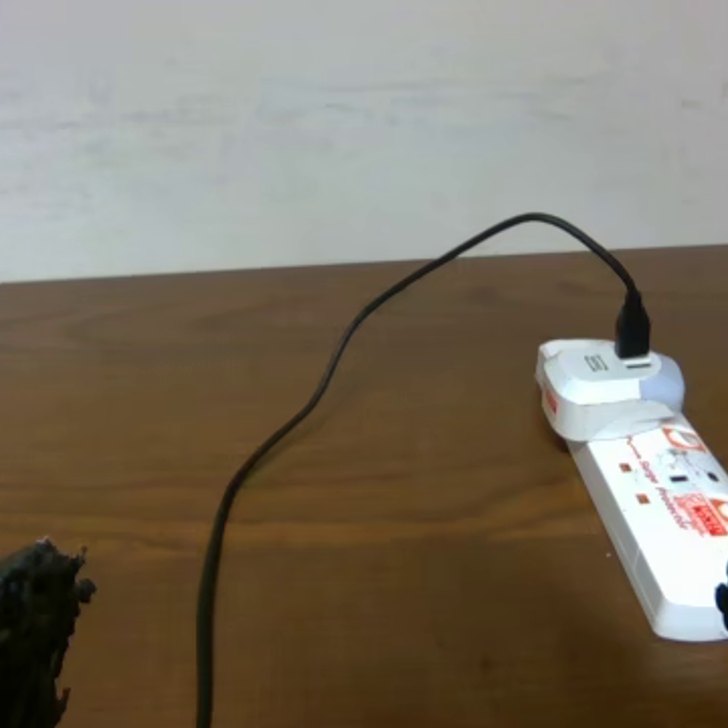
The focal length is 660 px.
Input: How far is the white adapter at x=662, y=488 from the end effector fingertips?
Output: approximately 10.0 inches
